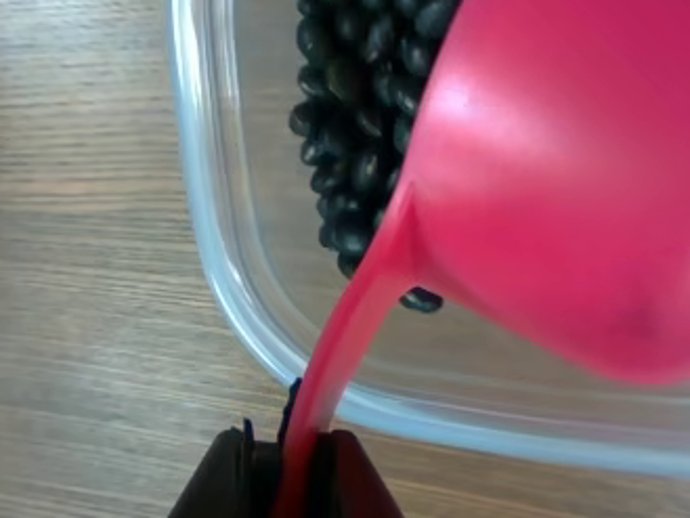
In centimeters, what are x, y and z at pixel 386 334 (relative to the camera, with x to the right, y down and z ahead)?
(1.2, 2.3, 21.1)

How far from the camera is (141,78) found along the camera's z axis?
0.194m

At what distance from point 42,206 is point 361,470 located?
0.179m

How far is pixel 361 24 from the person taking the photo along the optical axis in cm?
13.3

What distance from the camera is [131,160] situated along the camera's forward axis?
0.206 meters

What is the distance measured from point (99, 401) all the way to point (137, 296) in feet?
0.166

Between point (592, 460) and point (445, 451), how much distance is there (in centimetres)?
9.9

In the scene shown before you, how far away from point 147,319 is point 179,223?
40mm

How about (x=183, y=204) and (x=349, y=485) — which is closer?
(x=349, y=485)

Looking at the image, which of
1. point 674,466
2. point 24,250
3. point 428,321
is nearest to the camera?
point 674,466

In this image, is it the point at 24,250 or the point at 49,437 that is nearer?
the point at 24,250

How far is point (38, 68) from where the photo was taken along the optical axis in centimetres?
20.0

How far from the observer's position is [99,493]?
0.269 metres

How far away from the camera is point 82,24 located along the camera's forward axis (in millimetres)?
191

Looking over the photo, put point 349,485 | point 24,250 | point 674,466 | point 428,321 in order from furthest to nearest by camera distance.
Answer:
point 24,250 → point 428,321 → point 674,466 → point 349,485

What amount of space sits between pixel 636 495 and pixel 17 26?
235 mm

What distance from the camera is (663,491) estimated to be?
0.212 meters

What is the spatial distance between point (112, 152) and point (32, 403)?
4.49 inches

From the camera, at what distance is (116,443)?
25.6 cm

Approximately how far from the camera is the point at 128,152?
0.205 meters

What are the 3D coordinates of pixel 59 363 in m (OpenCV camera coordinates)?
(-0.106, 0.039, 0.247)

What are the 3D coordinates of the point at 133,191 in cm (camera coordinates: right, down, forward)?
(-6.7, -2.1, 21.0)

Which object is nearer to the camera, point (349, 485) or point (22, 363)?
point (349, 485)
